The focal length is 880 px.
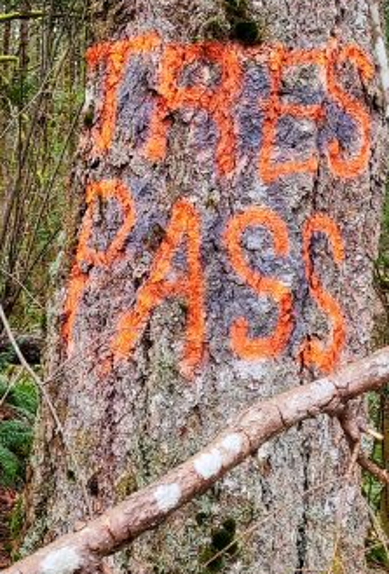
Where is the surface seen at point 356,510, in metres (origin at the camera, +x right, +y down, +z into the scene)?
(0.40, 0.55, 2.16)

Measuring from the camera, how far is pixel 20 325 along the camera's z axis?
6.37 m

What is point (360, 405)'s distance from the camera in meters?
2.13

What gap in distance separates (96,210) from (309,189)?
0.50 m

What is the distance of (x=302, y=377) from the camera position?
198 cm

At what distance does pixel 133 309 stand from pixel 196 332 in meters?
0.15

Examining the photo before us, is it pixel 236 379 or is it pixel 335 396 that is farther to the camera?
pixel 236 379

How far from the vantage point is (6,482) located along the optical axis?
5.12m

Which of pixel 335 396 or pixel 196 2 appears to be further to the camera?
pixel 196 2

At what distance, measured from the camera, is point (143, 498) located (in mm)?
1135

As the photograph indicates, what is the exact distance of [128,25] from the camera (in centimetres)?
203

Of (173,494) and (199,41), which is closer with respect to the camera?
(173,494)

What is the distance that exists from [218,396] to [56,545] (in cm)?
90

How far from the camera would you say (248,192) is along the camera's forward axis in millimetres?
1945

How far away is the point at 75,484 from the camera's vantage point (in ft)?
6.76

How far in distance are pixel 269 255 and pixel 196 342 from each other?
251mm

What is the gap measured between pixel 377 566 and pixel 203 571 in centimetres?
330

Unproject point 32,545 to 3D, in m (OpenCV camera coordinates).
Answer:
(-0.39, 0.62, 2.15)

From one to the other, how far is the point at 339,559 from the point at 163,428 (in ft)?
2.63

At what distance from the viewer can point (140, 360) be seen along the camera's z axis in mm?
1973

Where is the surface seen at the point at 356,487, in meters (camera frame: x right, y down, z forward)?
(0.38, 0.46, 2.04)
